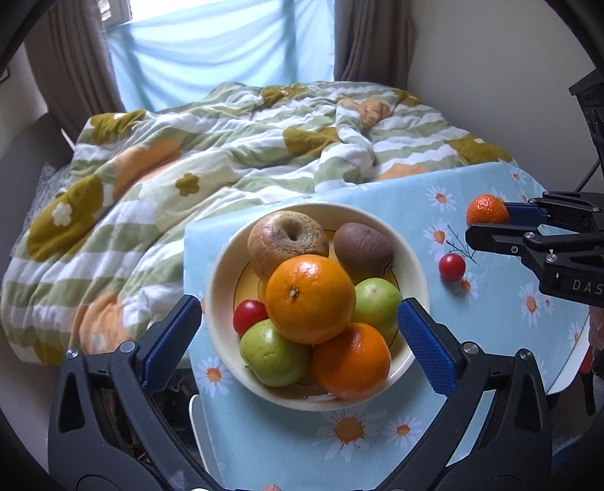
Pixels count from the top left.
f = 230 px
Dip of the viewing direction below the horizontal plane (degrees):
57 degrees
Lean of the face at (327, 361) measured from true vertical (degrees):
49 degrees
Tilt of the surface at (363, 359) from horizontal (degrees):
6 degrees
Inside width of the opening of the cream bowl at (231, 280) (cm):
18.9 centimetres
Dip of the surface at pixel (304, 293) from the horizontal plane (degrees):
16 degrees
